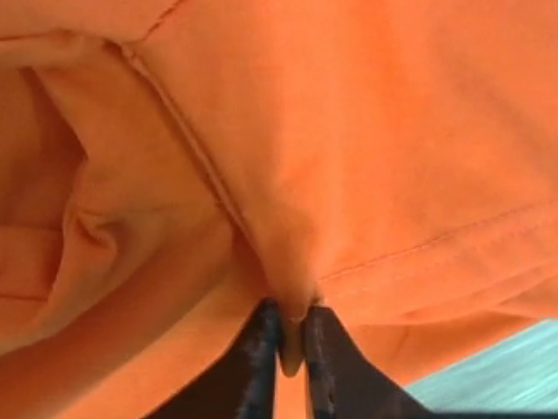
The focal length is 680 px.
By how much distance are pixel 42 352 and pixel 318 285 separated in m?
0.059

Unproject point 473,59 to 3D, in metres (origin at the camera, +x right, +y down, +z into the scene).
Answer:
(0.045, -0.035, 0.155)

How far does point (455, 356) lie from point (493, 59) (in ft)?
0.293

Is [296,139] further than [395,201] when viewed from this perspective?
No

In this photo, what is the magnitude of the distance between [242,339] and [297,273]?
0.026 meters

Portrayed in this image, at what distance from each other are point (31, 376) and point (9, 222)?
1.19 inches

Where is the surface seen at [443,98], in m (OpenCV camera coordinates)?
(0.038, -0.025, 0.154)

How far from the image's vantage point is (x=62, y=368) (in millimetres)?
129

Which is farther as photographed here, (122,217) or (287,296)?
(287,296)

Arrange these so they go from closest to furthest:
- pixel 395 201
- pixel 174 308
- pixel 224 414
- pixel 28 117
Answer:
pixel 224 414
pixel 28 117
pixel 174 308
pixel 395 201

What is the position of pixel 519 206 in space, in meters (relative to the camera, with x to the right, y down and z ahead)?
(0.064, -0.001, 0.176)

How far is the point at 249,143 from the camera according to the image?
12.7 cm

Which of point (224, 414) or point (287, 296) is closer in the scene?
point (224, 414)

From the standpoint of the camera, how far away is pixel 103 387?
143mm

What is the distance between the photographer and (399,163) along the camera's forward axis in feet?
0.505

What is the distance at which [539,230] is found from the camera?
181 millimetres

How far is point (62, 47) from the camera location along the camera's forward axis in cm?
10.7

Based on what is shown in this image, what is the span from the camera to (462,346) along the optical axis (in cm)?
19.9

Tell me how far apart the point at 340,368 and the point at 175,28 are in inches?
2.43

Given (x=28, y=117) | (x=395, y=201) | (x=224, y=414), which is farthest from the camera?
(x=395, y=201)

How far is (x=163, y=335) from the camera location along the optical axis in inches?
5.68

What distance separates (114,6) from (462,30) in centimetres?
8.0

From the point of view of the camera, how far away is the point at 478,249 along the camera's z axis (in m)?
0.171
